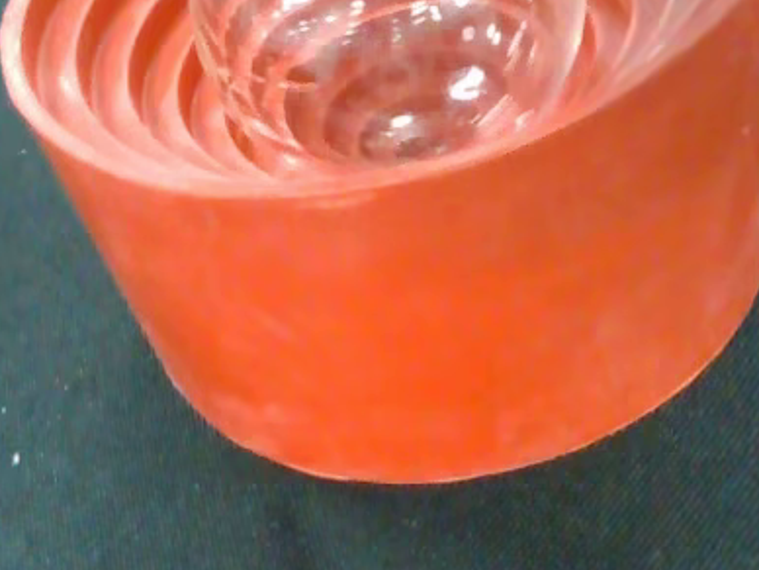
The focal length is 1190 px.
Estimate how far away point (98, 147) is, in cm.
13.8
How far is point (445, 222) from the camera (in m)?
0.117
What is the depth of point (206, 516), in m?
0.154
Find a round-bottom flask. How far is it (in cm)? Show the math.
Position in the image: (386, 42)
Edge pixels: (194, 20), (583, 20)
Span in pixels = 583 − 194 = 389 px
True span ≈ 4.8 cm
Distance = focal length × true span / span in pixels = 1190 × 4.8 / 389 = 14.7 cm
